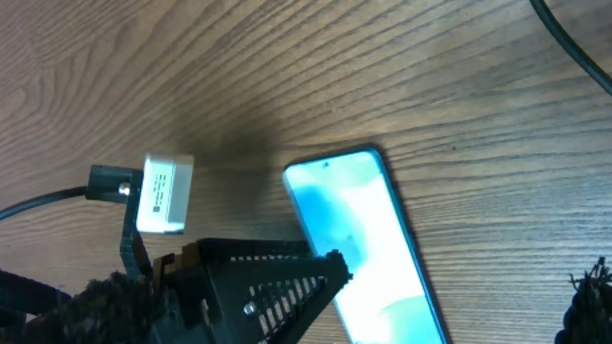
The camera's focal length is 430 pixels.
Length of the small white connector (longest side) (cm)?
4 cm.
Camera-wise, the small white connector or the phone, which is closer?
The small white connector.
